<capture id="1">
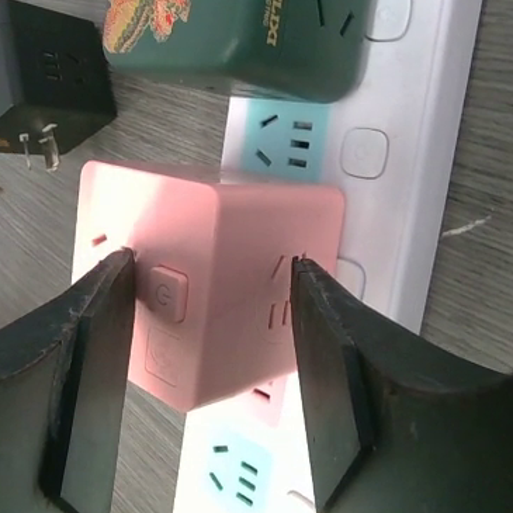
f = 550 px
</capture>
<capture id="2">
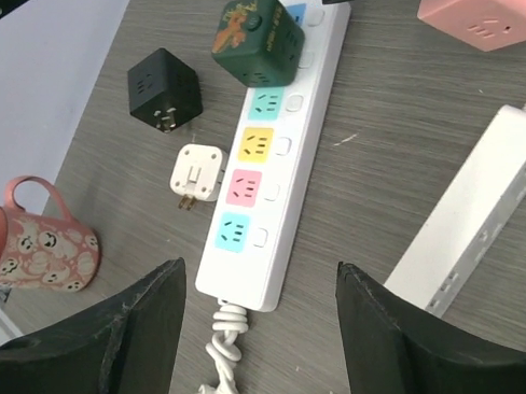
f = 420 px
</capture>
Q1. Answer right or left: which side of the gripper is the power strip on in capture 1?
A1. right

